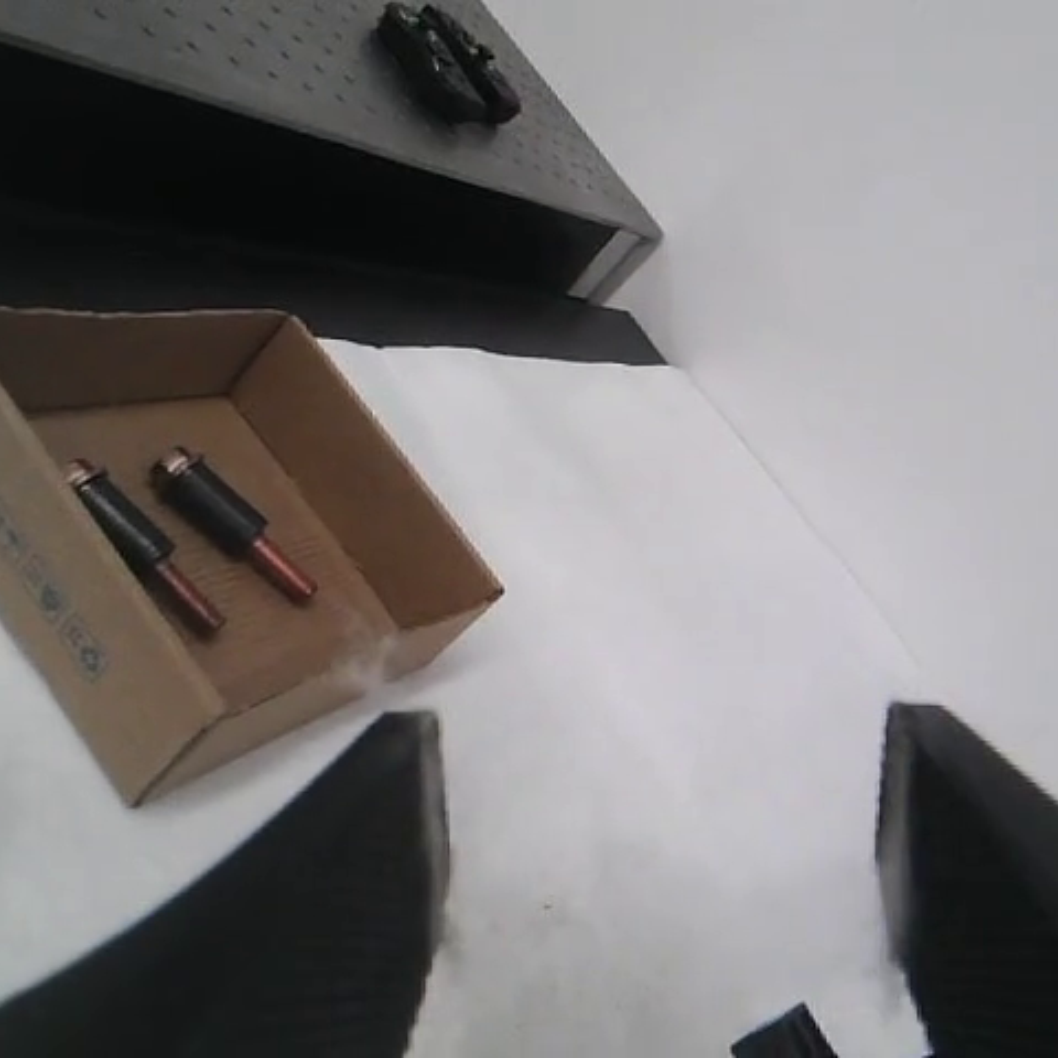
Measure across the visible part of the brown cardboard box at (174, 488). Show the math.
True span ≈ 15.5 cm
Edges: (53, 311), (326, 711)
Span in the image = √((326 - 53)² + (711 - 311)²) = 484 px
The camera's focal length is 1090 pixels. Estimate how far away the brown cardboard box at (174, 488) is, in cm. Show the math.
Distance from the camera = focal length × true span / span in the image = 1090 × 15.5 / 484 = 34.9 cm
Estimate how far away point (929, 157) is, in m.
0.734
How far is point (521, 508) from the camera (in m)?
0.550
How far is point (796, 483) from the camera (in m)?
0.794
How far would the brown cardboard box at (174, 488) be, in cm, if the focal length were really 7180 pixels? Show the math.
Distance from the camera = focal length × true span / span in the image = 7180 × 15.5 / 484 = 229.9 cm
